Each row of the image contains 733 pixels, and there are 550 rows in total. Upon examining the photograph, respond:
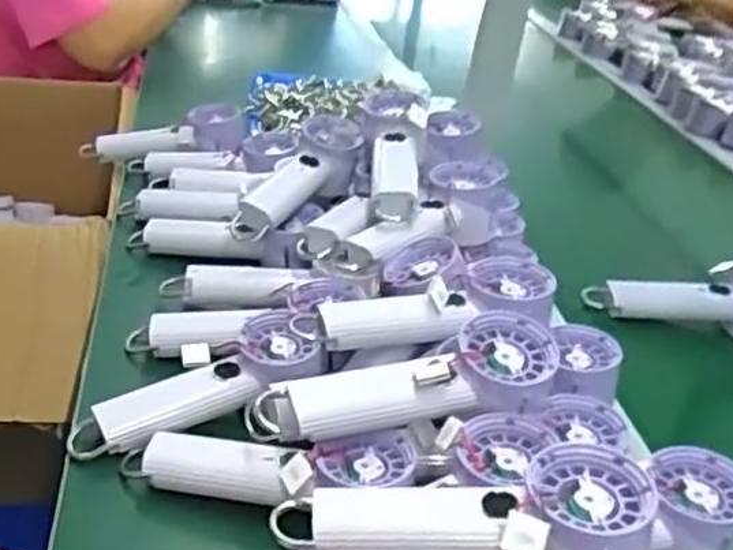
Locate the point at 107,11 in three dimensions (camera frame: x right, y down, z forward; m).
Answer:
(-0.406, -0.413, 1.249)

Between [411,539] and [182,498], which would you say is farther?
[182,498]

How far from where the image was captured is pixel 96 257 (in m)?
0.868

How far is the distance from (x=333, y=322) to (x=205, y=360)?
102 millimetres

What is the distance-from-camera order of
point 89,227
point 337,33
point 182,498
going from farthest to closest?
point 337,33 → point 89,227 → point 182,498

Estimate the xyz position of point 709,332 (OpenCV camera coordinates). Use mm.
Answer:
(337, 56, 899)

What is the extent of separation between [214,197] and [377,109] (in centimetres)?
18.8

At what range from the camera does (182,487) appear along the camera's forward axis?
0.547m

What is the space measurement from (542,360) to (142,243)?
430 mm

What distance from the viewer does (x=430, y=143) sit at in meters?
0.912

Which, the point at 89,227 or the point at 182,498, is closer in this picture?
the point at 182,498

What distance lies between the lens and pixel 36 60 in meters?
1.278

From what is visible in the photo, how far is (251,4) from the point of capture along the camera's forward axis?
1827 millimetres

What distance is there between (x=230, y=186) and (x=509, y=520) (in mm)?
532

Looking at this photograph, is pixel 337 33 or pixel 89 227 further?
pixel 337 33

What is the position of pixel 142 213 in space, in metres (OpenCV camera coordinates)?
(-0.240, -0.066, 0.863)

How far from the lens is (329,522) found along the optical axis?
0.461 metres

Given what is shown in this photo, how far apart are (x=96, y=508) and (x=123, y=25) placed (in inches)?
36.27

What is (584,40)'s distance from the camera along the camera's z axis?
185.1 cm

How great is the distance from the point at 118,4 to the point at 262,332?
2.723 feet

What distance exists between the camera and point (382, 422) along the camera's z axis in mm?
547

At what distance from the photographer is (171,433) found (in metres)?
0.572

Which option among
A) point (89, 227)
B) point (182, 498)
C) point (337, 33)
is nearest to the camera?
point (182, 498)
